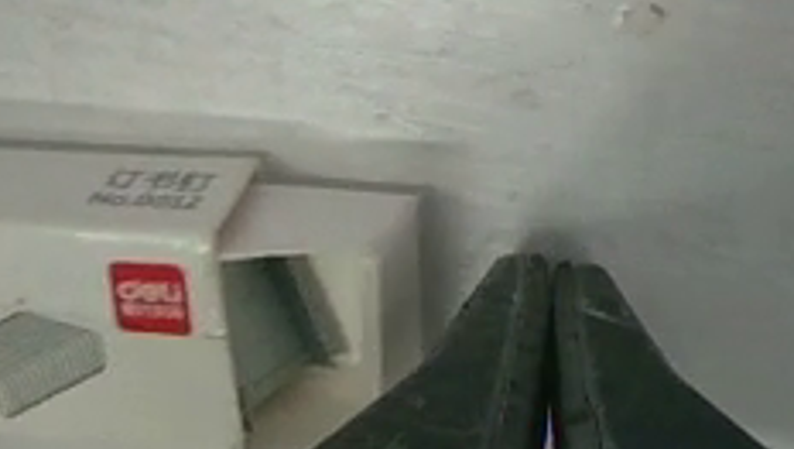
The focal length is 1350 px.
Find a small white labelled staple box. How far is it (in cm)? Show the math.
Pixel: (183, 299)
Endpoints: (78, 436), (94, 148)
Size in pixels = sqrt((94 - 78)^2 + (436 - 148)^2) = 288 px
Real size: about 3.2 cm
Distance = focal length * real size / size in pixels = 1350 * 3.2 / 288 = 15.0 cm
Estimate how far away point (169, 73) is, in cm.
14.7
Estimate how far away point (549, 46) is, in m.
0.138
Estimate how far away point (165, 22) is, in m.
0.145
